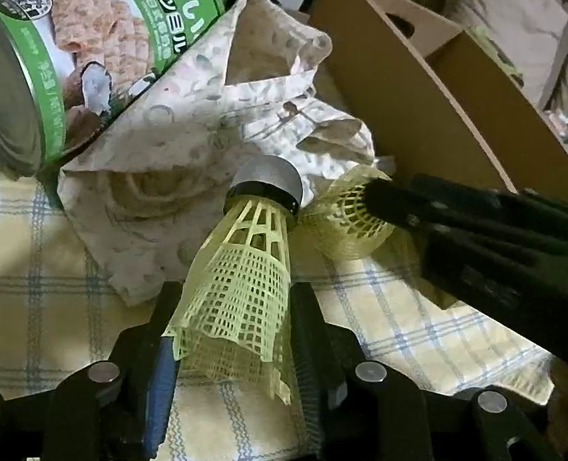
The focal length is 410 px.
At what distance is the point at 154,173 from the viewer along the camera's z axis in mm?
198

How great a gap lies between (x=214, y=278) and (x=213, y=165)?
0.116 m

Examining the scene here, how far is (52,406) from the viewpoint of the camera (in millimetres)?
65

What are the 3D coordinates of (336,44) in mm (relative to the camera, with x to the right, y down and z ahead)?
(58, -190, 393)

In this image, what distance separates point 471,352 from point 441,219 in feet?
0.528

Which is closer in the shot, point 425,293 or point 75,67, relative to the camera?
point 75,67

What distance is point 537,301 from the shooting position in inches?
3.96

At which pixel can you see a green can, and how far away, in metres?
(78,60), 0.156 metres

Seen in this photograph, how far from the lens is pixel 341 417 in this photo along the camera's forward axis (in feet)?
0.249

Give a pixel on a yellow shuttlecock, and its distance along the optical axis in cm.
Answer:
[252,253], 11.6 cm

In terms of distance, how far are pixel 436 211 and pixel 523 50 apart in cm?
113.3

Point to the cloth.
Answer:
(226, 121)

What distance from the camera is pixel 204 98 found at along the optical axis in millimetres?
203

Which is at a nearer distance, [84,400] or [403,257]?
[84,400]

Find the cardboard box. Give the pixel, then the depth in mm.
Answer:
[405, 74], 305 mm

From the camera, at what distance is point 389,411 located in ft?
0.235

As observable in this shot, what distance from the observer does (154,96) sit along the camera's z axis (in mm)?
194

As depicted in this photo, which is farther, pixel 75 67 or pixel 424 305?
pixel 424 305

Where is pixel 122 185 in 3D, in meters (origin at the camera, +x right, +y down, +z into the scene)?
(-0.082, -0.022, 0.196)

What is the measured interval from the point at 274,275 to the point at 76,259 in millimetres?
123

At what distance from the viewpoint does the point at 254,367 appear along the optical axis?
0.096m
